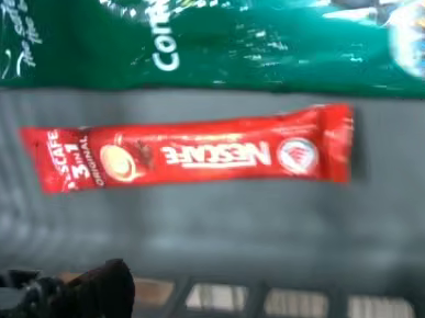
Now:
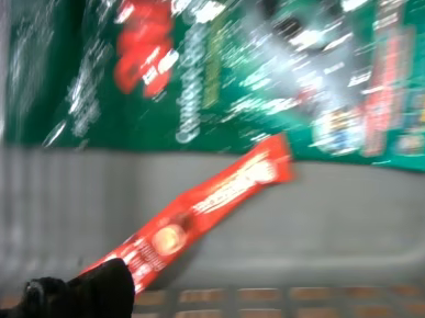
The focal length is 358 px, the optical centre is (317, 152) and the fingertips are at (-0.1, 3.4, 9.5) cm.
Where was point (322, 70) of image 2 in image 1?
out of view
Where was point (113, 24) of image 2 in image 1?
out of view
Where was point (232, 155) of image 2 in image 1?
[247, 90]
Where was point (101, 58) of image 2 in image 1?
out of view
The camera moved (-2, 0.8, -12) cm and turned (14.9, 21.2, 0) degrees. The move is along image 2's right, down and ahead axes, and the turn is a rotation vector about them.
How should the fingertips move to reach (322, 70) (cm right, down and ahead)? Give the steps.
Same point in image 1: out of view, so can't triangulate
Depth by eye ≈ 24.5 cm
Right of the camera = (x − centre x) × depth ÷ focal length = (322 − 317) × 24.5 ÷ 358 = 0.3 cm
Down from the camera = (y − centre y) × depth ÷ focal length = (70 − 152) × 24.5 ÷ 358 = -5.6 cm
From the fingertips = (right, down, depth) − fingertips = (0.3, -5.6, 24.5) − (-0.1, 3.4, 9.5) = (0.4, -9.0, 15.0) cm
Is that point where the fingertips would close? no
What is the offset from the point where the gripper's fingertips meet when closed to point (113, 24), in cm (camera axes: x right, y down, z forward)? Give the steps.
Same point in image 1: out of view, so can't triangulate
Depth by eye ≈ 21.9 cm
Right of the camera ≈ -12.7 cm
Down from the camera ≈ -7.9 cm
From the fingertips = (right, down, depth) − fingertips = (-12.7, -7.9, 21.9) − (-0.1, 3.4, 9.5) = (-12.6, -11.3, 12.4) cm
Is that point where the fingertips would close? no
